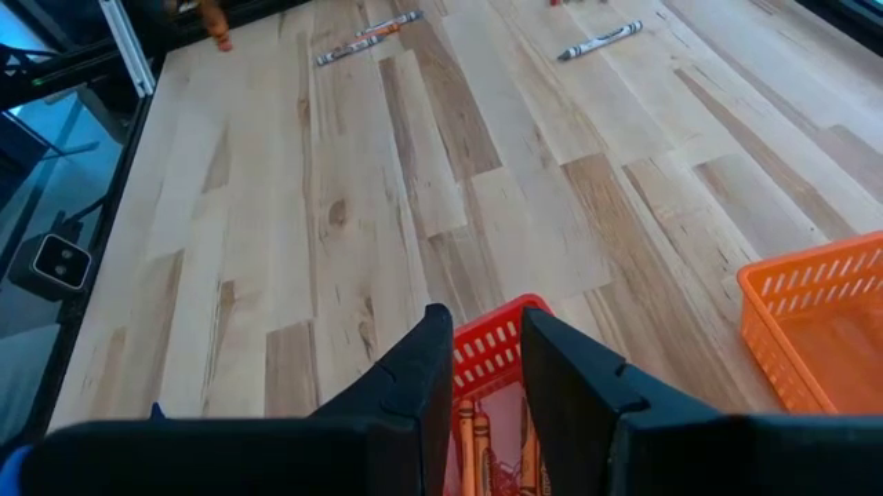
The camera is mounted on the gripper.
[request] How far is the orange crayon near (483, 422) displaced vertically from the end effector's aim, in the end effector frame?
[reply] Down by 13.7 cm
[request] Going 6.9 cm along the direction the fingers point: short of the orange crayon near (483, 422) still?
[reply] Yes
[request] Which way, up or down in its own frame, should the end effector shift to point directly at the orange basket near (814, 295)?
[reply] Down
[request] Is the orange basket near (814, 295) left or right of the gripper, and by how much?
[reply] Right by 19.7 cm
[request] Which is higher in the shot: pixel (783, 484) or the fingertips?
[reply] The fingertips
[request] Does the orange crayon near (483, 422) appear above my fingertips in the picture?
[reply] No
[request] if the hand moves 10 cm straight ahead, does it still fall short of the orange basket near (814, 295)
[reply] Yes
